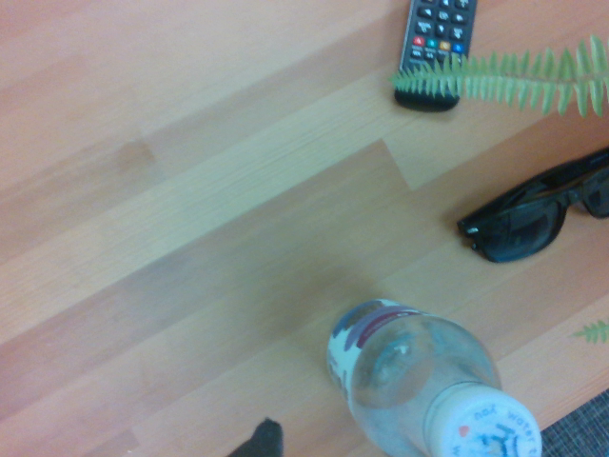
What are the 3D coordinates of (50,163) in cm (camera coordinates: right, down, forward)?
(-17.1, -4.0, 39.0)

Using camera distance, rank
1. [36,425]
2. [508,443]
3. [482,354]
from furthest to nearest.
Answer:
[36,425] > [482,354] > [508,443]

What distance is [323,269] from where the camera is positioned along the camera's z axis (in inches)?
15.88

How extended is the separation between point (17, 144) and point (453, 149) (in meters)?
0.302

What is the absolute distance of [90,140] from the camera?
0.394m

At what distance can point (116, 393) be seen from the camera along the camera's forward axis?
379mm

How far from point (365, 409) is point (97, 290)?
0.684 feet

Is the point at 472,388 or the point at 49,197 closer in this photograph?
the point at 472,388

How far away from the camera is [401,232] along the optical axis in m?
0.413

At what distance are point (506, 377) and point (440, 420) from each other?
0.228m

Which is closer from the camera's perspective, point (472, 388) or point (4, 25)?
point (472, 388)

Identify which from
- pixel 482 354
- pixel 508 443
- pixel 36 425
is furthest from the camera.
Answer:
pixel 36 425

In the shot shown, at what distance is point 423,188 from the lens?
41.8 cm

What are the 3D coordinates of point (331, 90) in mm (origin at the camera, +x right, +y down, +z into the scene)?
(19, -95, 417)

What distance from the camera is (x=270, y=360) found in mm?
393

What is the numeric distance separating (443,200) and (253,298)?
0.154 meters

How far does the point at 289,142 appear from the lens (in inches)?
16.14

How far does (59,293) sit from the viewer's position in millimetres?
382

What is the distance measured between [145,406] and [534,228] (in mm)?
290

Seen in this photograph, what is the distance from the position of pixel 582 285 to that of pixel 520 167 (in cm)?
9.8

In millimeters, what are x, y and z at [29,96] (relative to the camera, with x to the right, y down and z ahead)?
(-186, -85, 392)

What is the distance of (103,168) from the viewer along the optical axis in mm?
393

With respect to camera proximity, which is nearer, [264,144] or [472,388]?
[472,388]
